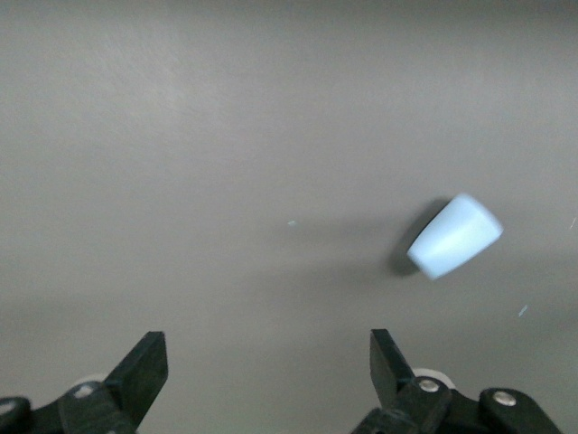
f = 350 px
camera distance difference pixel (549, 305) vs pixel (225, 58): 5.0 in
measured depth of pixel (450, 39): 18.4 in
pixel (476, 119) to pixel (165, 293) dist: 19.9 in
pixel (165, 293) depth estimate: 19.6 in
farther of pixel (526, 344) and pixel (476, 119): pixel (526, 344)
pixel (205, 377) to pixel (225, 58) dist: 18.0 in
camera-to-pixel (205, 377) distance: 21.0 in
